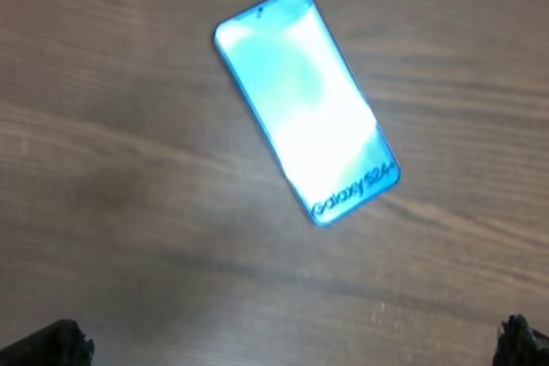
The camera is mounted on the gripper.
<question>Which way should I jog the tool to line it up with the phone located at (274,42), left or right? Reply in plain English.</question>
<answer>I'm going with left.</answer>
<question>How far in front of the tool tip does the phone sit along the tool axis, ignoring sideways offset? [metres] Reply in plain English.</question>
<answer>That'd be 0.241 m.</answer>
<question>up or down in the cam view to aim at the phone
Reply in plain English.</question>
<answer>Up, as the camera sees it.</answer>
